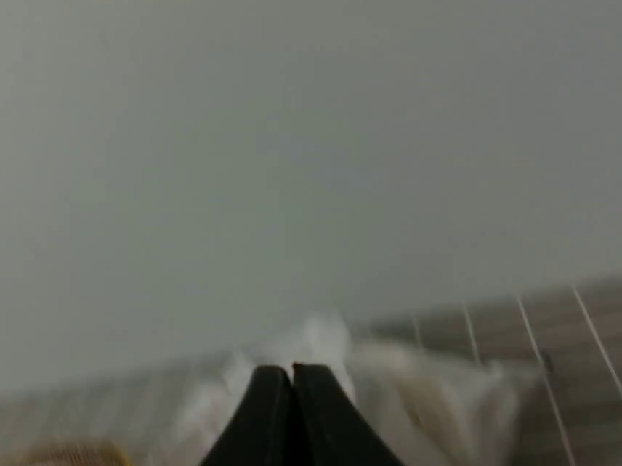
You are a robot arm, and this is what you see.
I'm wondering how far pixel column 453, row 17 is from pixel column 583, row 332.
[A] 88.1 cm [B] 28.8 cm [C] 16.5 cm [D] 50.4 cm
B

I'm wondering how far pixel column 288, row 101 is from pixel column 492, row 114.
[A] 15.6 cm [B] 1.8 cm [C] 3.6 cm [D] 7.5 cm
A

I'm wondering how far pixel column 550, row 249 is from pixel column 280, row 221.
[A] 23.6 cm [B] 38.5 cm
A

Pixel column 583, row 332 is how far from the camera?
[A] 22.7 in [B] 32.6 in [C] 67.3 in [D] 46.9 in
A

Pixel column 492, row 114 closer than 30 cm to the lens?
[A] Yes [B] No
B

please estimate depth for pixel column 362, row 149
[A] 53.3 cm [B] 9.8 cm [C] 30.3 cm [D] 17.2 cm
A

